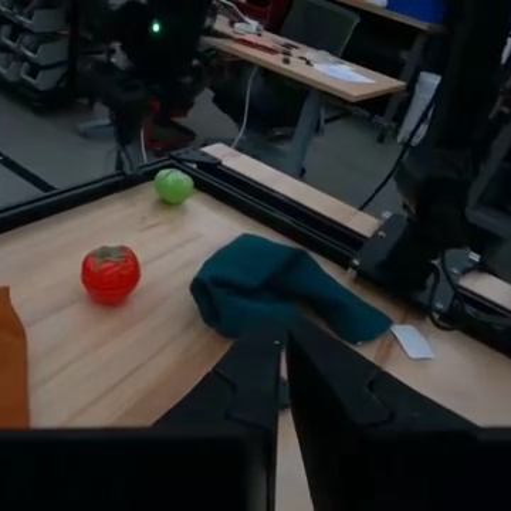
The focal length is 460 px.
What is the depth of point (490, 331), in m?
0.534
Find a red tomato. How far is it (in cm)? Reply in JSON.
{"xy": [111, 268], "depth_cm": 41.7}
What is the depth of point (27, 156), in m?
2.519
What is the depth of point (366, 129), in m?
4.650
